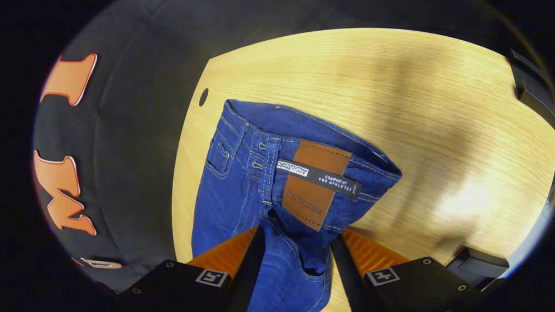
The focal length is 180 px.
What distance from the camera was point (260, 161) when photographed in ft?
0.569

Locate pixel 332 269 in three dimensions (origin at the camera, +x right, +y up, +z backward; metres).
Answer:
(0.044, -0.111, -0.119)

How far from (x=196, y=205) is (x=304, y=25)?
675 millimetres

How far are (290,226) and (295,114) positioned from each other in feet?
0.396

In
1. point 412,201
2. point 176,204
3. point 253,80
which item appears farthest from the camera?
point 176,204

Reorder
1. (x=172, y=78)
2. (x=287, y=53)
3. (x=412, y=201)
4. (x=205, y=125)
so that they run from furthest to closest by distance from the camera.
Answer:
(x=172, y=78)
(x=205, y=125)
(x=287, y=53)
(x=412, y=201)

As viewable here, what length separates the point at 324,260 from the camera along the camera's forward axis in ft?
0.389

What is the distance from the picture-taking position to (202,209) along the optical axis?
1.028 ft

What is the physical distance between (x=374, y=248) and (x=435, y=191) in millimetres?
60

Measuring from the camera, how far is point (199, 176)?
1.150 feet

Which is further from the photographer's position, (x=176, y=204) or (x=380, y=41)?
(x=176, y=204)

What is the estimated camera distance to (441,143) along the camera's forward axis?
0.268 feet

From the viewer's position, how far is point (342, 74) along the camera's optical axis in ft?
0.475

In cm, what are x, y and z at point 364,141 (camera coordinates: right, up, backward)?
(6.5, 1.2, -12.1)

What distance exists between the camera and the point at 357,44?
13.4 centimetres

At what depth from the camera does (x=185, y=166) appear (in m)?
0.442

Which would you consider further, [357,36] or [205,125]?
[205,125]

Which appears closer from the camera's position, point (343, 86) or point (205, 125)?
point (343, 86)

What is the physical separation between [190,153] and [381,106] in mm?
428

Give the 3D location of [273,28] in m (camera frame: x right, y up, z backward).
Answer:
(-0.027, 0.476, -0.446)

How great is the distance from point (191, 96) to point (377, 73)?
557mm

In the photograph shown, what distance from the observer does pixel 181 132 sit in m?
0.531

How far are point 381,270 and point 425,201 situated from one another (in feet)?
0.209
